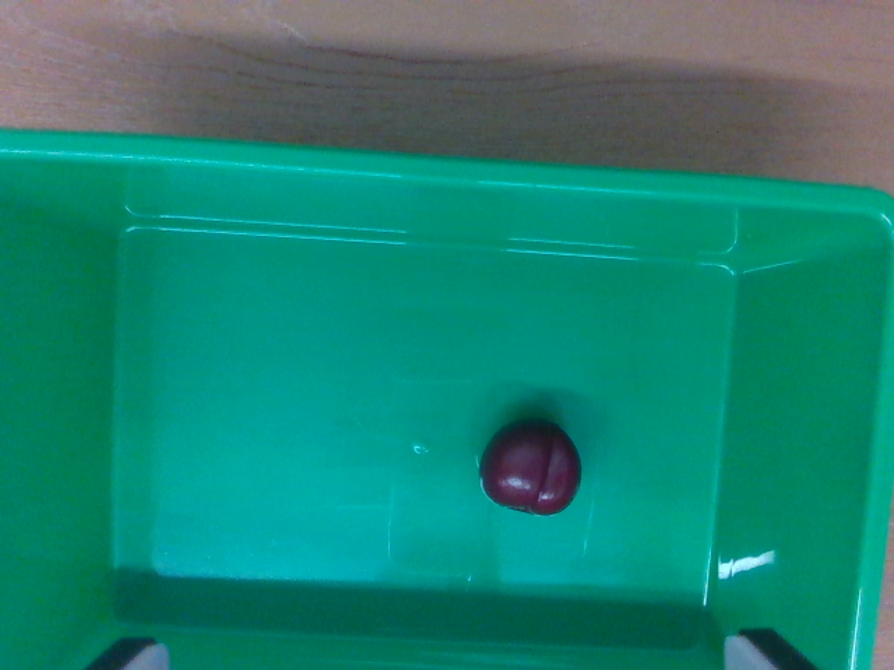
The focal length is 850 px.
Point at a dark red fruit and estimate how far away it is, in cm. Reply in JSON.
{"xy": [531, 468], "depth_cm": 44.7}
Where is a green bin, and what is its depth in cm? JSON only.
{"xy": [419, 189], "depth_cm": 35.4}
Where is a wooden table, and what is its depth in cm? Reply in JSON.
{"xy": [419, 70], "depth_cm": 46.2}
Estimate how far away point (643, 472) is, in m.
0.489
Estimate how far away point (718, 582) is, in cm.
49.2
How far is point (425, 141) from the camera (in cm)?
46.7
